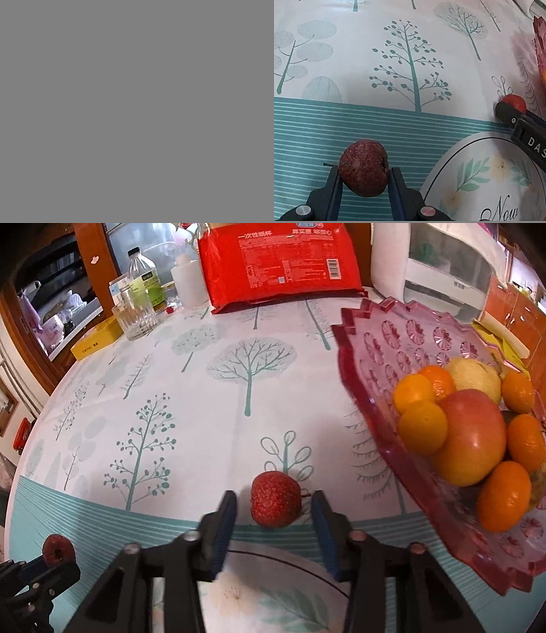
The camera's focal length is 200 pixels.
the tabletop located at (331, 13) range from camera (cm) = 20.7
distance camera to the round white placemat located at (485, 189) (cm) = 17.2
pixel (496, 8) observed depth (cm) = 36.8
distance from camera to pixel (447, 199) (cm) = 15.6
camera-to-pixel (382, 184) distance (cm) = 10.0
closer: pixel (372, 6) or pixel (288, 128) = pixel (288, 128)
the round white placemat located at (485, 189)–the tabletop located at (331, 13) distance (cm) = 25.9
depth to pixel (522, 198) (cm) = 18.4
